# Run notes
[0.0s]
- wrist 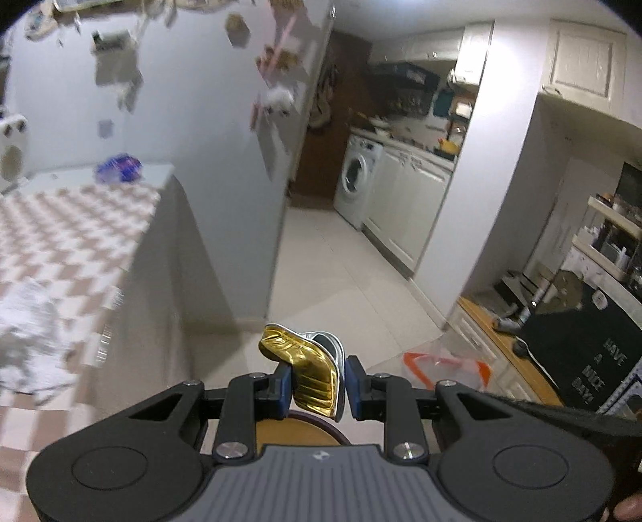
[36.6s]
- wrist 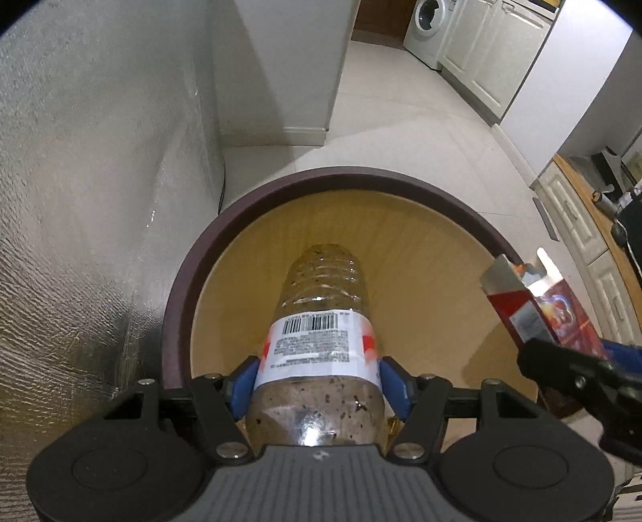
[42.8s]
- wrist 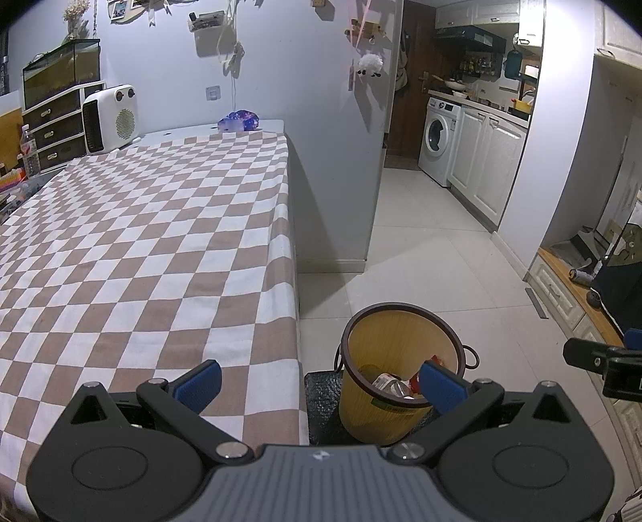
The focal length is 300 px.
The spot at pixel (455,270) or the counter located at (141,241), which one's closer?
The counter located at (141,241)

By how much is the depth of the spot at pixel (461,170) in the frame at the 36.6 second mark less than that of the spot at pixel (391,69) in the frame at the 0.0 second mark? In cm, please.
106.7 cm

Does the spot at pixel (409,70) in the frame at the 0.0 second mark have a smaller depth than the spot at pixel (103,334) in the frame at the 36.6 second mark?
No

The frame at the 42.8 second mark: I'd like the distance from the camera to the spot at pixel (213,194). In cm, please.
44.5 cm

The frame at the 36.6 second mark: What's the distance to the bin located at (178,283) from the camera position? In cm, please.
13.5 cm

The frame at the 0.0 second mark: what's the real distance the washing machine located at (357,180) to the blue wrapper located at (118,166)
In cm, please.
235.2 cm

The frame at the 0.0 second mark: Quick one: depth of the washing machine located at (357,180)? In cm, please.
264.5 cm

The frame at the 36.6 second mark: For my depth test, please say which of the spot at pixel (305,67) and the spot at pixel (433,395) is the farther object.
The spot at pixel (305,67)

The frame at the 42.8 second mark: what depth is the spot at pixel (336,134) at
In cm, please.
106.1 cm

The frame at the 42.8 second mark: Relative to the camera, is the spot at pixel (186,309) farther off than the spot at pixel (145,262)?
No

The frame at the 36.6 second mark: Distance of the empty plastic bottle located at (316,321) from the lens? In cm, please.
13.4 cm

